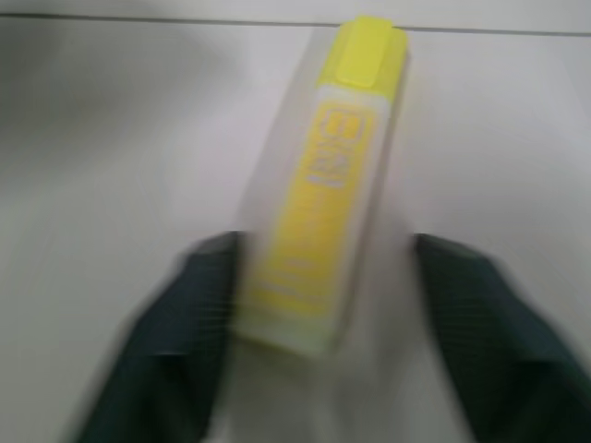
At what distance from the camera does the yellow highlighter at (323, 212) appear?
roughly 9.0 centimetres

Distance, the yellow highlighter at (323, 212) to the spot at pixel (200, 29)?
roughly 10.3 centimetres

whats closer to the camera the spot at pixel (306, 307) or the spot at pixel (200, 29)
the spot at pixel (306, 307)

